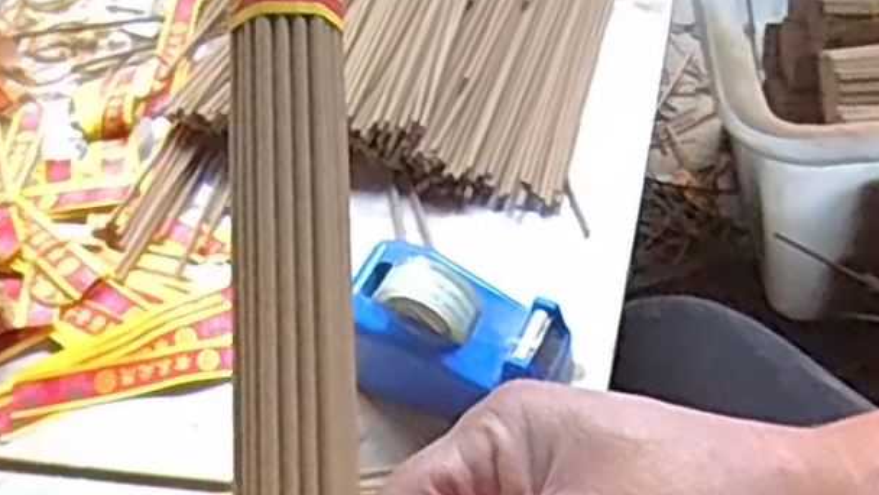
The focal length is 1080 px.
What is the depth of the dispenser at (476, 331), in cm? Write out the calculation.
Endpoints: (352, 285), (568, 380)
Real span ~ 10.5 cm
Apparent span = sqrt((568 - 352)**2 + (380 - 285)**2) = 236 px
Depth = focal length * real span / apparent span = 1080 * 10.5 / 236 = 48.1 cm
